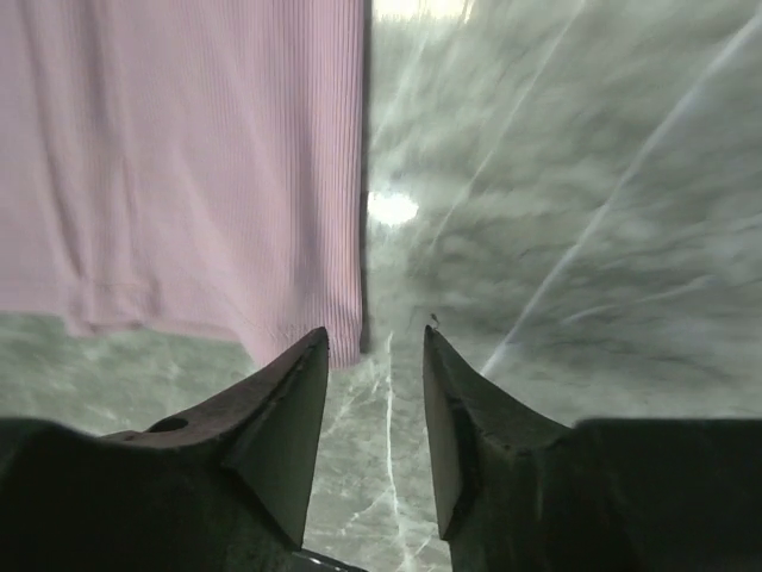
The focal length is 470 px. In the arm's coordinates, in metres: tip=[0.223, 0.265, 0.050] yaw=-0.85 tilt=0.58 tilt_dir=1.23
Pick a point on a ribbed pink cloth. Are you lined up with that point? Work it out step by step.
Ribbed pink cloth: at (181, 134)
Where the gripper would land: (405, 300)
Error right in the image ~ -0.089 m
Error up in the image ~ 0.059 m
Image right, in the arm's axes = (cos(yaw), sin(yaw)) = (cos(-0.85), sin(-0.85)) = (0.660, -0.751)
Image up, in the arm's axes = (-sin(yaw), cos(yaw)) = (0.751, 0.660)
Move = error right * image right + error up * image up = -0.089 * (0.660, -0.751) + 0.059 * (0.751, 0.660) = (-0.014, 0.106) m
New position = tip + move = (0.223, 0.265) + (-0.014, 0.106) = (0.209, 0.371) m
Distance to move = sqrt((-0.014)**2 + 0.106**2) = 0.107 m
Lined up (within 0.02 m)? 0.107 >= 0.02, so no
